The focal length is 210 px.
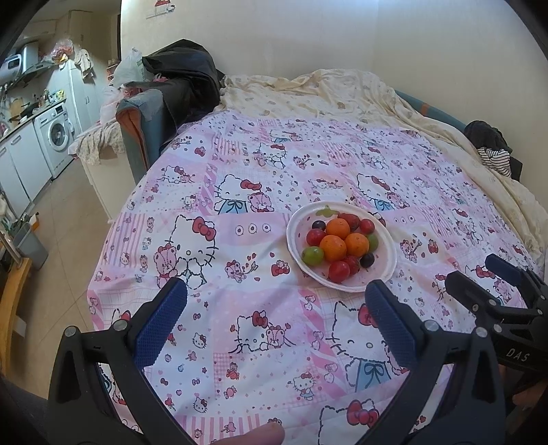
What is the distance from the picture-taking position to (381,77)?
124.7 centimetres

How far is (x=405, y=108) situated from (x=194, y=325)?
1466mm

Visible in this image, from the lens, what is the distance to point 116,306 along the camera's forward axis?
0.695 ft

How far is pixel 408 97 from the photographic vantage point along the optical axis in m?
1.048

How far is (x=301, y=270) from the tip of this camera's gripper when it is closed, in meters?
0.177

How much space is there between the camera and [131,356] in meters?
0.048

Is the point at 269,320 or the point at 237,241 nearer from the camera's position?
the point at 269,320

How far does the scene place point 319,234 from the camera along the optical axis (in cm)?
33.9

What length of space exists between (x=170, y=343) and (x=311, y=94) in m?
1.444

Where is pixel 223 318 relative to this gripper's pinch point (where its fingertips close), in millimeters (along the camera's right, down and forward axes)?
(-62, 84, 98)

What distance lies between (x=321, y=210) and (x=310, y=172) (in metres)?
0.155

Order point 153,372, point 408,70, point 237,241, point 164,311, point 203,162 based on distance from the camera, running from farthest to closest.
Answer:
point 408,70
point 203,162
point 237,241
point 153,372
point 164,311

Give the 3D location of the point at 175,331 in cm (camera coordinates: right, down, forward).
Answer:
(-11.5, 12.9, 19.8)

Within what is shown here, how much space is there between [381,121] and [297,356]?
46.37 inches

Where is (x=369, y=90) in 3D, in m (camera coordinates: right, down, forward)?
(0.662, -0.910, 1.182)

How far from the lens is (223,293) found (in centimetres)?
25.3

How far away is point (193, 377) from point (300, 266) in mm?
204

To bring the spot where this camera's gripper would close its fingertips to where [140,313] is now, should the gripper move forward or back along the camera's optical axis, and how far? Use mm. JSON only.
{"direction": "back", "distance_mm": 61}

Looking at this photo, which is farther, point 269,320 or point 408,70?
point 408,70

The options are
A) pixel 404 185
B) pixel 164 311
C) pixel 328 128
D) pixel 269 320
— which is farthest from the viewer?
pixel 328 128

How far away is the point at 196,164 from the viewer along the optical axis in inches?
17.21

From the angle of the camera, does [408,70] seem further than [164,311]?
Yes

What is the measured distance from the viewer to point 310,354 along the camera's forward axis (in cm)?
21.5

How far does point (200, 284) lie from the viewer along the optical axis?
27.0cm

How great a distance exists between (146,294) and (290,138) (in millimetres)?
581

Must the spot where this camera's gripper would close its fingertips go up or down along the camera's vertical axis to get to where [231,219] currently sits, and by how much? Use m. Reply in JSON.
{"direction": "up", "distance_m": 0.035}

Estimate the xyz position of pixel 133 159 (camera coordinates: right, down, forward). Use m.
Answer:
(-0.362, -0.154, 0.436)
